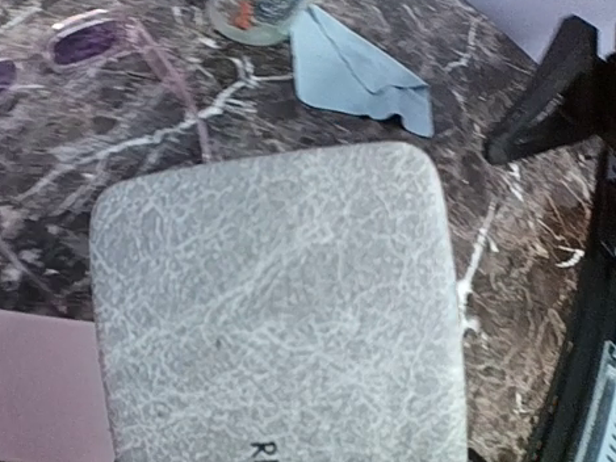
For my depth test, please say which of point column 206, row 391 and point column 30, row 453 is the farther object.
I'd go with point column 30, row 453.
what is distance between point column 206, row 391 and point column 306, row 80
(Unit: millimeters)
Roughly 310 mm.
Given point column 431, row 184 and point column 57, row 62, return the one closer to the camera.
Point column 431, row 184 is the nearer one.
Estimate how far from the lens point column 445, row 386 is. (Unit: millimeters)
71 mm from the camera.
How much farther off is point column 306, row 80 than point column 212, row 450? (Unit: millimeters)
Something like 275 mm.
